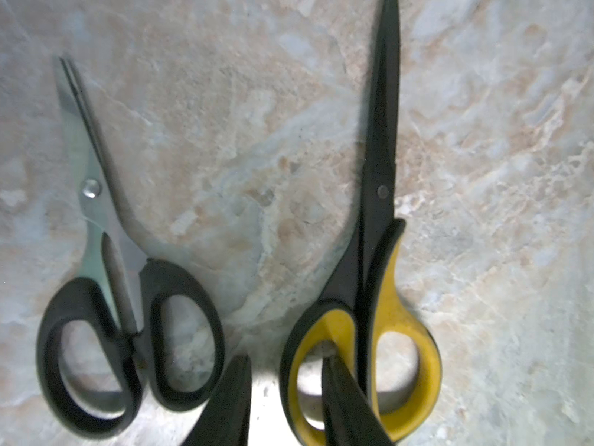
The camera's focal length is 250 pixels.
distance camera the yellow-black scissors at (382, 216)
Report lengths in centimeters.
9.8cm

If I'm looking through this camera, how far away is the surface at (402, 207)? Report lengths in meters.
0.107m

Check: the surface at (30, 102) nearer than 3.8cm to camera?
no

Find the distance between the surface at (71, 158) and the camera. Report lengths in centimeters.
8.1cm

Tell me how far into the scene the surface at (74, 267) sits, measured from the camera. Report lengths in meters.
0.083m

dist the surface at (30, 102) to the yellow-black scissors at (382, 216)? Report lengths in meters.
0.127m

